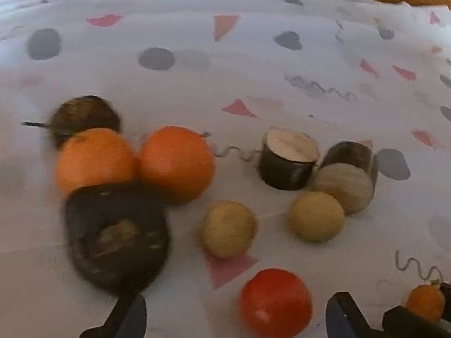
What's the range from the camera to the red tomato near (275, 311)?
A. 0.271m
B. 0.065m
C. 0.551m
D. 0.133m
D
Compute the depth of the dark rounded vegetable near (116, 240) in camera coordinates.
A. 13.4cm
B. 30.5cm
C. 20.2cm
A
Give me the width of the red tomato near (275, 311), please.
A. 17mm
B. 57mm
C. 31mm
C
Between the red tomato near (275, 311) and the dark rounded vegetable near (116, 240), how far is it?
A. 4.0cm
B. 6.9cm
B
